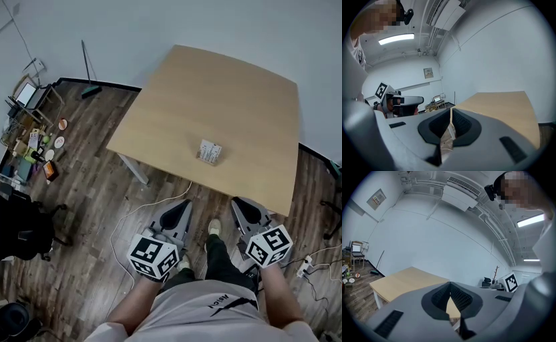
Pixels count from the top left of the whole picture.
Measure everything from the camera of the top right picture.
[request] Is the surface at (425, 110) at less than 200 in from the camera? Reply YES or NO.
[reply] YES
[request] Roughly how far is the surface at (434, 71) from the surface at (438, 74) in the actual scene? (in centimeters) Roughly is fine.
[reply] 29
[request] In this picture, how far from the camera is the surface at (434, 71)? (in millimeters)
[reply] 2674
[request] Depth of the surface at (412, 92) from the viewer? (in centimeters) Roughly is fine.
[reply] 213
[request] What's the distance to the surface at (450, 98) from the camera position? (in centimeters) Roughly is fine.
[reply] 249
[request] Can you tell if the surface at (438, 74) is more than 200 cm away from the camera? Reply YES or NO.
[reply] YES
